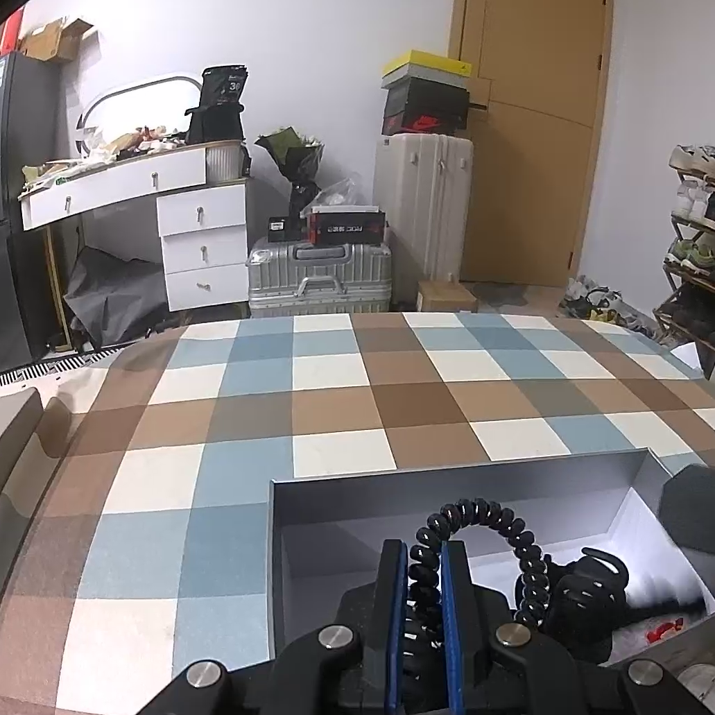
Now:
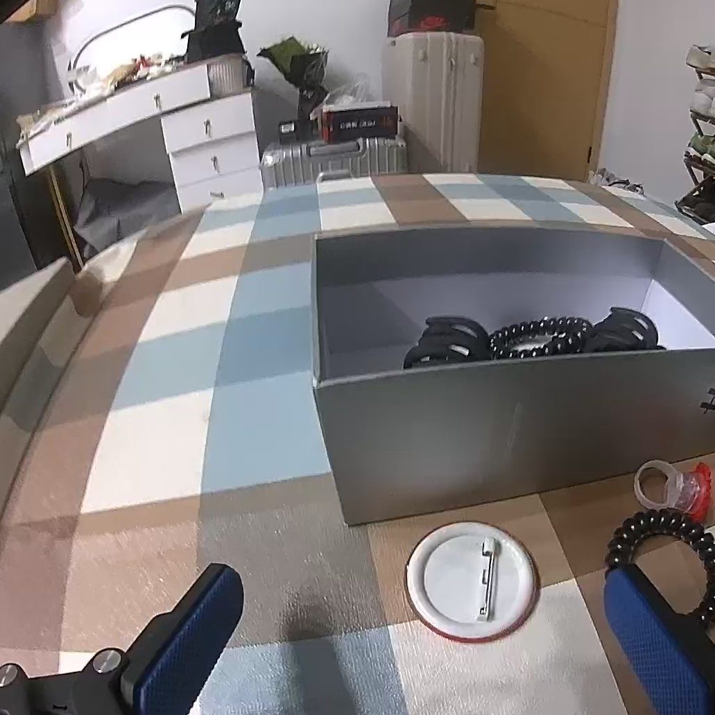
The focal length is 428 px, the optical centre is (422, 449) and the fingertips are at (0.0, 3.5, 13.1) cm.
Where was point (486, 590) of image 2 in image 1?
out of view
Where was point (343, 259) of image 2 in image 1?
[302, 499]
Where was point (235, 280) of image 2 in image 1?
[201, 449]
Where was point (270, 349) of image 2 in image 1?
[231, 556]
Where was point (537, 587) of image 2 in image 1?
out of view
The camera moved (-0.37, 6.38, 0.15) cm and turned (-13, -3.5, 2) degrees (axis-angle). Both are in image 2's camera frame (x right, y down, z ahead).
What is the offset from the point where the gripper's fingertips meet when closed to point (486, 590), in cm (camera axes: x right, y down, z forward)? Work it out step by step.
In image 1: out of view, so can't triangulate
Depth by eye: about 12.8 cm
Right of the camera: about 2.0 cm
Down from the camera: about 4.4 cm
Offset = (right, down, depth) - fingertips = (2.0, 4.4, 12.8) - (0.0, 3.5, 13.1) = (2.0, 0.9, -0.3) cm
Between the fingers? maybe
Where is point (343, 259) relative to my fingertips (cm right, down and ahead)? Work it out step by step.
In image 1: (302, 499)
Lens distortion: too large to triangulate
Depth by eye: about 16.4 cm
Right of the camera: about -3.3 cm
Down from the camera: about -7.9 cm
Offset = (right, down, depth) - fingertips = (-3.3, -7.9, 16.4) - (0.0, 3.5, 13.1) = (-3.3, -11.4, 3.3) cm
Between the fingers? no
